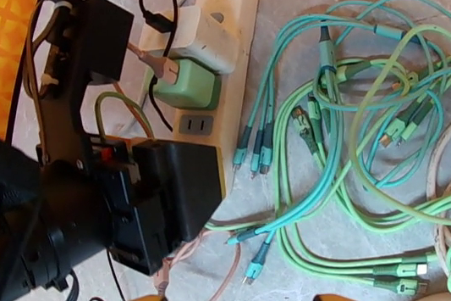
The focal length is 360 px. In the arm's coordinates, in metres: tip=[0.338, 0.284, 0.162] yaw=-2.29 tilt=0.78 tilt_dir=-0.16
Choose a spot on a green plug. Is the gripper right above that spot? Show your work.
Green plug: at (189, 85)
Going straight down, the gripper lands at: (353, 223)
Gap right in the image ~ -0.111 m
Gap up in the image ~ 0.102 m
Image right, in the arm's axes = (cos(yaw), sin(yaw)) = (cos(-2.29), sin(-2.29)) = (-0.659, -0.752)
Image up, in the arm's axes = (-sin(yaw), cos(yaw)) = (0.752, -0.659)
Move = gap right * image right + gap up * image up = -0.111 * (-0.659, -0.752) + 0.102 * (0.752, -0.659) = (0.150, 0.016) m
New position = tip + move = (0.338, 0.284) + (0.150, 0.016) = (0.488, 0.300) m
Distance to move = sqrt(0.150**2 + 0.016**2) = 0.151 m
Lined up (within 0.02 m)? 0.151 >= 0.02, so no
